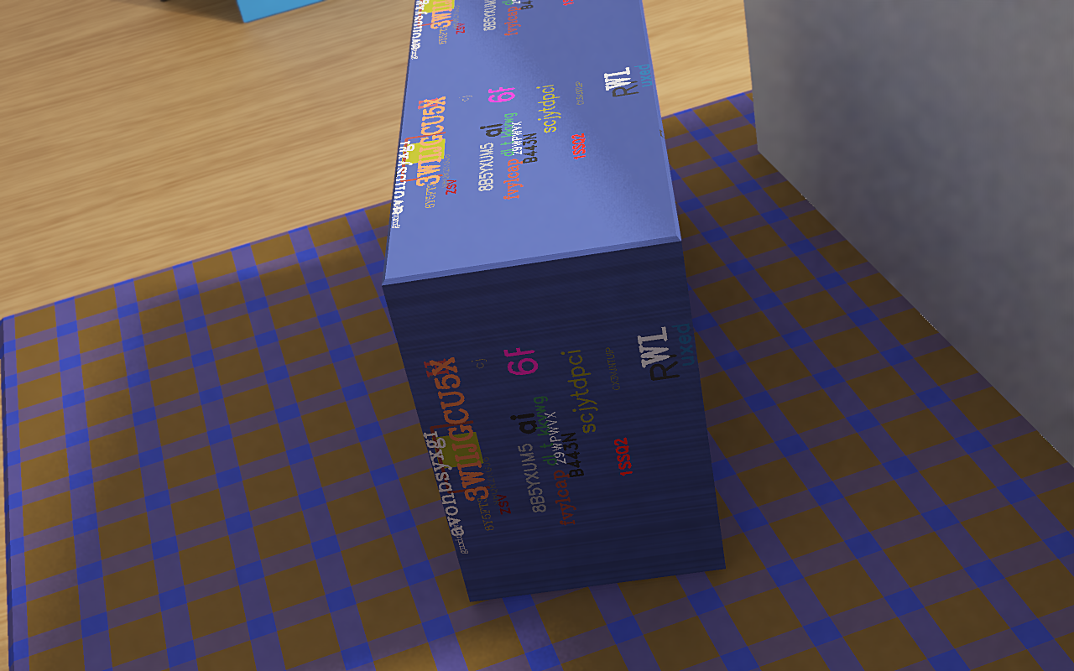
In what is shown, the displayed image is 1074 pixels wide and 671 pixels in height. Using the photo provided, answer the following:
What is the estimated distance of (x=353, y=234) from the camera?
1.605 feet

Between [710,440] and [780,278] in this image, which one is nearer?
[710,440]

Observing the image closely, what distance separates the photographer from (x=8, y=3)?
2.438 metres

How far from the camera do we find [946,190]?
0.371 metres

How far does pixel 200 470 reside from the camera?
1.336 ft

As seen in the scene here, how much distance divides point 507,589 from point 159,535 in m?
0.097

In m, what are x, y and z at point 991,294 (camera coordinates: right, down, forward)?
(0.107, -0.010, 0.366)

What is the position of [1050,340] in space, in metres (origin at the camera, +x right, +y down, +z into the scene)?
(0.114, 0.001, 0.346)

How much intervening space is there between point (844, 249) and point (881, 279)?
0.060ft

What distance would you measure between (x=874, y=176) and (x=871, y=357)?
0.049m

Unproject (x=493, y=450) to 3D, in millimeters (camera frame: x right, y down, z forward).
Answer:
(-9, 24, 325)

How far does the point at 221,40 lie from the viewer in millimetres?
2186

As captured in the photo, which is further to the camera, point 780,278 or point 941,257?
point 780,278

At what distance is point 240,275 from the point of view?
0.481 metres

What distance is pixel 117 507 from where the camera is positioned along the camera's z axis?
0.401 m

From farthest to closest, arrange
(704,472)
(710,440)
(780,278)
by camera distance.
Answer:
(780,278)
(710,440)
(704,472)

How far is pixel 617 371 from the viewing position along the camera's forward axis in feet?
1.026

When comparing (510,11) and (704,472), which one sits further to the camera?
(510,11)

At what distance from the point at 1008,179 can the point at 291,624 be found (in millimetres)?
190

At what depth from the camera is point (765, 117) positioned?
472 mm

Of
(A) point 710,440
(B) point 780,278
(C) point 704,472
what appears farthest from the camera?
(B) point 780,278

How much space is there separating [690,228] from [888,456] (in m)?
0.116

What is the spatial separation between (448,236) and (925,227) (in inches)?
5.54
